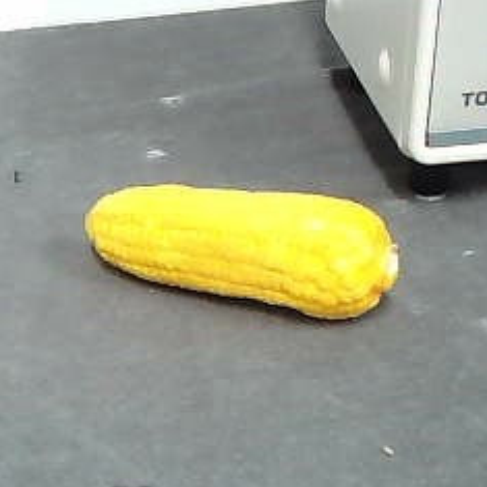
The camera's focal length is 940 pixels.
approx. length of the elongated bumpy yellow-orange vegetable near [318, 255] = 13 cm
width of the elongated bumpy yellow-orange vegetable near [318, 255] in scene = 4 cm
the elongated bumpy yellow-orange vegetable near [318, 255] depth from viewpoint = 34 cm
